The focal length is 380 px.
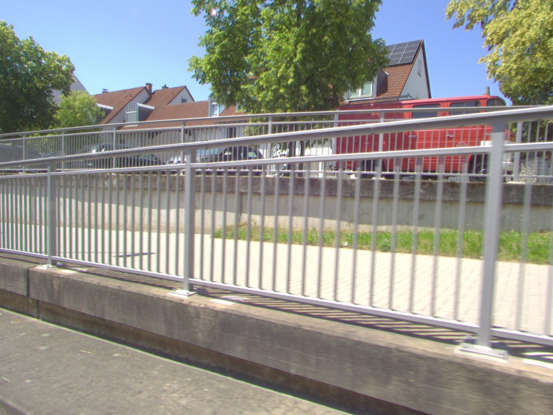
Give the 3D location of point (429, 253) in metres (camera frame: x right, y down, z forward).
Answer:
(2.35, 0.67, 5.73)

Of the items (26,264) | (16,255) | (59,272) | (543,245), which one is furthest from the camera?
(16,255)

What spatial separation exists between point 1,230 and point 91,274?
2.37 metres

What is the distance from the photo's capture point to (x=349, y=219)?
7525 millimetres

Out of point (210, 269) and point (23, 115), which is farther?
point (23, 115)

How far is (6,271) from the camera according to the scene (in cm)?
521

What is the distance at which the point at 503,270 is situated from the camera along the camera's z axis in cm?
465

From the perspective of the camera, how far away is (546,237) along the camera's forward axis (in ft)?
20.3

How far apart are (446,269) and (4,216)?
20.0 ft

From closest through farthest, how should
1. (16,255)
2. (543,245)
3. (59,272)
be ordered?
1. (59,272)
2. (543,245)
3. (16,255)

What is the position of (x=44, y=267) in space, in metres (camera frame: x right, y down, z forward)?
(-2.77, 0.69, 4.73)

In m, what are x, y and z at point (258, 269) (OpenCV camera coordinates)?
(-0.21, 0.75, 4.81)

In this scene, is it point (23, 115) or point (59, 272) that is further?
point (23, 115)

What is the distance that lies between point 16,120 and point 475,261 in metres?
21.1

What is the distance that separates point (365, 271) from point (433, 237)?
7.10 ft

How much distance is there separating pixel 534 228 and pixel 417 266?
10.1 feet

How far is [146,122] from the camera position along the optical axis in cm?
985

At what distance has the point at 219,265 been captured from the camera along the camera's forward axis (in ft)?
16.8

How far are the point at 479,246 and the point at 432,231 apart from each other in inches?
53.8

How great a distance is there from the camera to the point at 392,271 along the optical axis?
462 centimetres

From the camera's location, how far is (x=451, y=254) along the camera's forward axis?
5607 mm

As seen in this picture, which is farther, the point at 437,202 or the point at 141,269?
the point at 437,202

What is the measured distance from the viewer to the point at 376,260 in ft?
18.0
